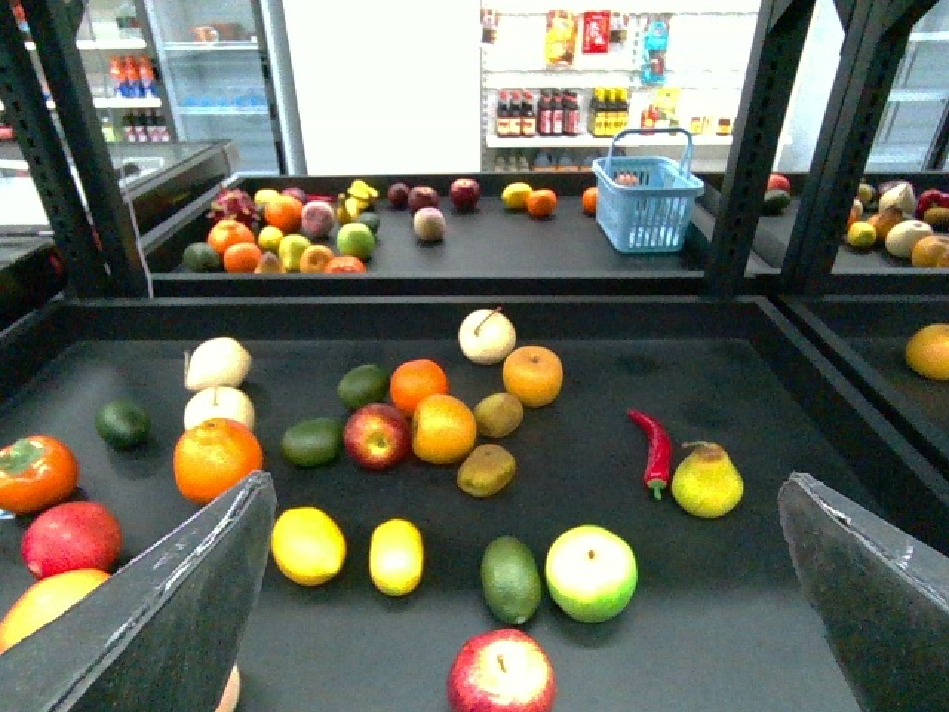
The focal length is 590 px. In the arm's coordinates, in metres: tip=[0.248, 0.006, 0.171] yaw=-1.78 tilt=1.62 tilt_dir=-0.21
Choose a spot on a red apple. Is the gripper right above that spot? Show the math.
Red apple: pixel (501, 677)
Spot straight below the gripper: below the picture
Gap right in the picture ≈ 0.001 m
Gap up in the picture ≈ 0.205 m
Picture right, in the arm's axes = (cos(yaw), sin(yaw)) = (cos(-1.78), sin(-1.78)) = (-0.208, -0.978)
Picture up, in the arm's axes = (-sin(yaw), cos(yaw)) = (0.978, -0.208)
Move = gap right × picture right + gap up × picture up = 0.001 × (-0.208, -0.978) + 0.205 × (0.978, -0.208) = (0.200, -0.044) m
New position = tip + move = (0.248, 0.006) + (0.200, -0.044) = (0.448, -0.038) m
Length of the move = √(0.200² + (-0.044)²) = 0.205 m
Lined up (within 0.02 m)? 0.205 ≥ 0.02, so no
